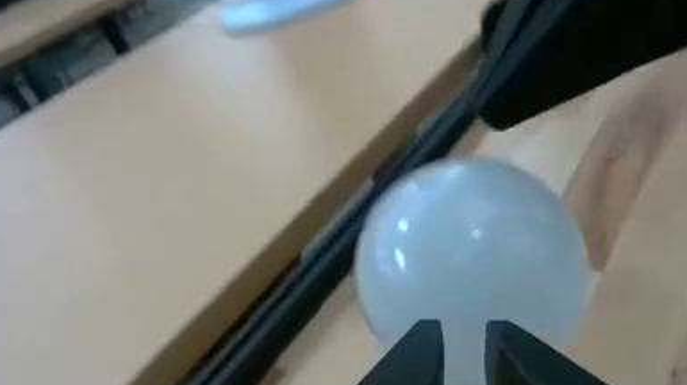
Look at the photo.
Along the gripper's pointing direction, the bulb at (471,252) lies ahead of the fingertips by 1.9 cm.
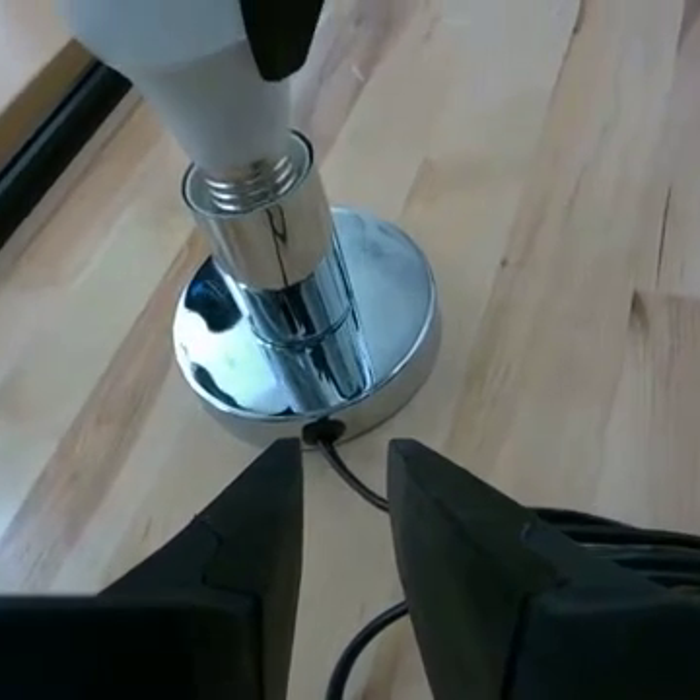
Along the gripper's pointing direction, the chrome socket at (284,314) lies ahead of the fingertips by 9.5 cm.
